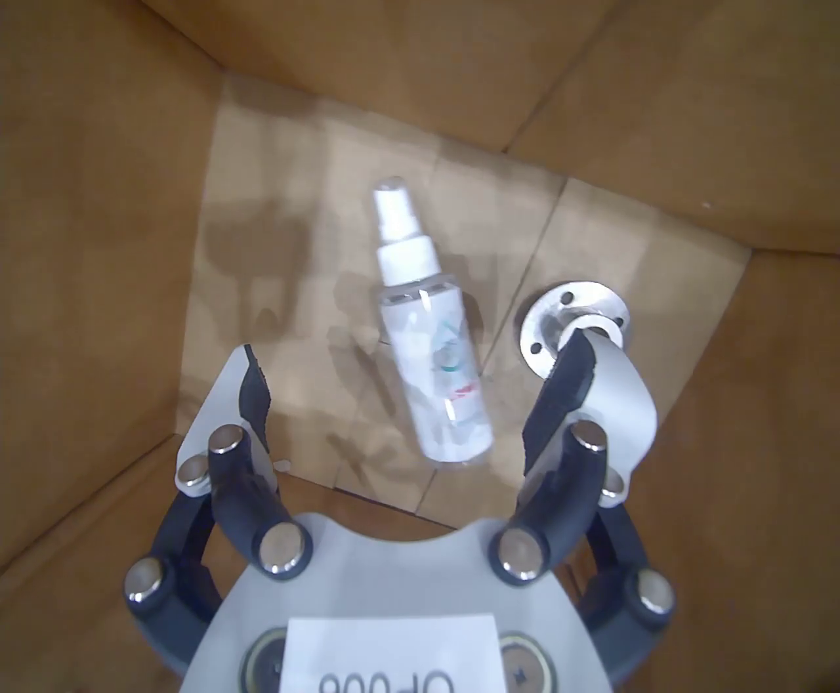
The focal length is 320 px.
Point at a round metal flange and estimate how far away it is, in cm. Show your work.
Pixel: (541, 327)
Edge pixels: (519, 345), (624, 303)
Size in pixels = sqrt((624 - 519)**2 + (345 - 303)**2) = 113 px
Physical size ~ 5.8 cm
Distance from the camera = focal length * physical size / size in pixels = 320 * 5.8 / 113 = 16.4 cm
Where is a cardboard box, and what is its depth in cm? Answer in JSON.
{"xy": [98, 228], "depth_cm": 12.0}
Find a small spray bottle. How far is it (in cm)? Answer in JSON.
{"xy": [430, 355], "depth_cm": 14.3}
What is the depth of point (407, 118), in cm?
14.5
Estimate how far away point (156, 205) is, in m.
0.144
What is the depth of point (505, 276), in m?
0.166
